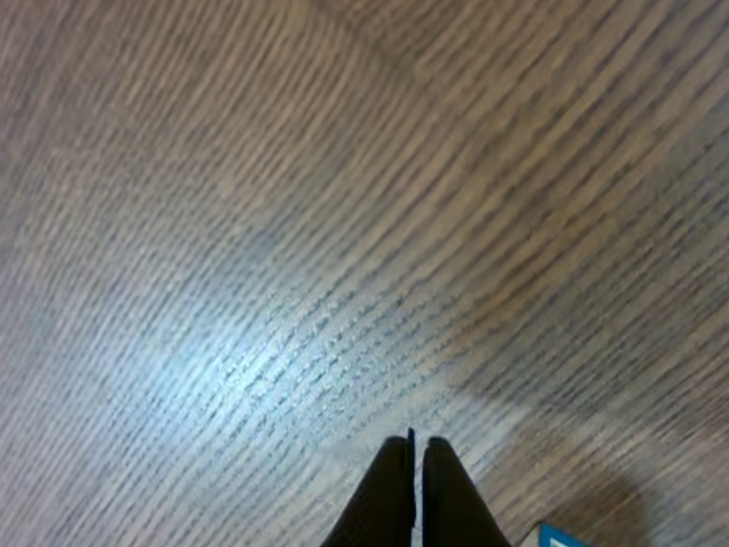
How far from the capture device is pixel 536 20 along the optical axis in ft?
0.295

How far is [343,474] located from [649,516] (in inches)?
2.69

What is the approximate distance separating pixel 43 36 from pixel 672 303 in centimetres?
14.1

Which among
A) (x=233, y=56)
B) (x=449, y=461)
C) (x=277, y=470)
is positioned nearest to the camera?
(x=449, y=461)

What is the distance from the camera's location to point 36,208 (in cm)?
13.2

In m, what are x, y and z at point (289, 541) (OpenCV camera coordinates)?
(-0.019, 0.068, 0.137)

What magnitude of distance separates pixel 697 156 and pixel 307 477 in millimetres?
109

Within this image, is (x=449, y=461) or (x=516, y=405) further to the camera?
(x=516, y=405)

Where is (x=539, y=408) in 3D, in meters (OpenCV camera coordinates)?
(0.037, 0.028, 0.108)

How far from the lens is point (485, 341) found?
0.354 ft

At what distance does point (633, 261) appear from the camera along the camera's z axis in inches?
3.75

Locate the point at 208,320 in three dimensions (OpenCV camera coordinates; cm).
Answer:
(-3.5, 1.1, 12.6)

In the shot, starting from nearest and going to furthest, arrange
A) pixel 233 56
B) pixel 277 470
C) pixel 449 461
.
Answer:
pixel 449 461
pixel 233 56
pixel 277 470

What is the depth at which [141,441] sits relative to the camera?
0.142 m

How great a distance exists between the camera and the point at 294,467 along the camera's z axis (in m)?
0.130

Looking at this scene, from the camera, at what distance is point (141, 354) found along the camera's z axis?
0.134m

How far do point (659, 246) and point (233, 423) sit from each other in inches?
4.04

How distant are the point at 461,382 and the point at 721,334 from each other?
0.051 meters

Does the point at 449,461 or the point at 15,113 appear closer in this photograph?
the point at 449,461

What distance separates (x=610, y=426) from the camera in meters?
0.105

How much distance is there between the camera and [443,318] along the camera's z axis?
109mm

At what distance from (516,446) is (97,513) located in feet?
0.385
